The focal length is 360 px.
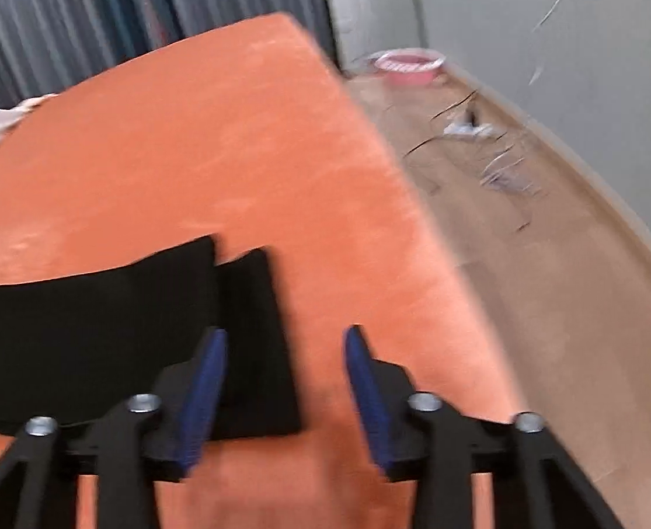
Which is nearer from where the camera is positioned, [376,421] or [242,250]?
[376,421]

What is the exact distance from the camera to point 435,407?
78 millimetres

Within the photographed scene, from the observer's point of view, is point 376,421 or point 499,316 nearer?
point 376,421

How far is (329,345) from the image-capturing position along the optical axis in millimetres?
187

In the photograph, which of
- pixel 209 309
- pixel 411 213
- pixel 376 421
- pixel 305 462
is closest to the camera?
pixel 376 421

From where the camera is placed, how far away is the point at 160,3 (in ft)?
4.633

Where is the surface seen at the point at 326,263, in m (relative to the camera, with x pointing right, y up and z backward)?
(0.001, 0.001, -0.228)

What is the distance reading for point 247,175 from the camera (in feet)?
1.047

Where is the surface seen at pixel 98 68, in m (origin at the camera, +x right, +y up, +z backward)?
(-1.298, 1.148, -1.601)

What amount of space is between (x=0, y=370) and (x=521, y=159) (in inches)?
52.79

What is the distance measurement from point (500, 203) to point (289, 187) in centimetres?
86.9

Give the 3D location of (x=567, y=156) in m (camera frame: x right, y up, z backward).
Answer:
(0.771, 0.319, -0.925)

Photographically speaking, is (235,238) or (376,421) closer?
(376,421)

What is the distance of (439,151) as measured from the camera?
1194 mm

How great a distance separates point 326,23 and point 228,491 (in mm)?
2089

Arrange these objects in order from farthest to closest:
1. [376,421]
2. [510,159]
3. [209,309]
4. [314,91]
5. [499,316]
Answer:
[510,159] → [499,316] → [314,91] → [209,309] → [376,421]

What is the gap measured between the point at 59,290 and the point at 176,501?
18.7 centimetres

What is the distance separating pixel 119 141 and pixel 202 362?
1.616 feet

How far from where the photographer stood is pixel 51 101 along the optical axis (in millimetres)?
994

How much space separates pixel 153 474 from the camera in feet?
0.200

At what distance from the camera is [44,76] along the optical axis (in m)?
1.531

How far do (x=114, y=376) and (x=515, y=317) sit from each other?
768 mm

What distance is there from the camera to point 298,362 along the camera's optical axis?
18.2cm
